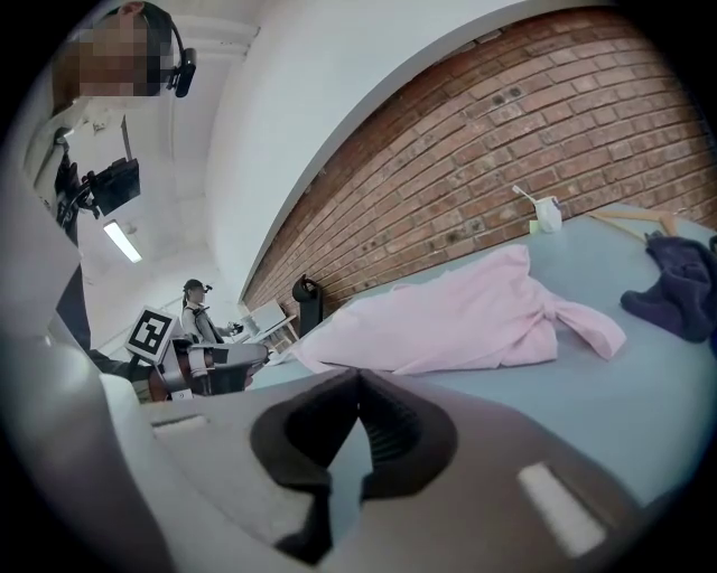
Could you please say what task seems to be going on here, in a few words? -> Handling or folding clothes
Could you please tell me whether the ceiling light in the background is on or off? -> The ceiling light is on.
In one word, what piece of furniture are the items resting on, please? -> Table
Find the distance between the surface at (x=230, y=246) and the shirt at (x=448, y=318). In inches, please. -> 98.5 inches or so.
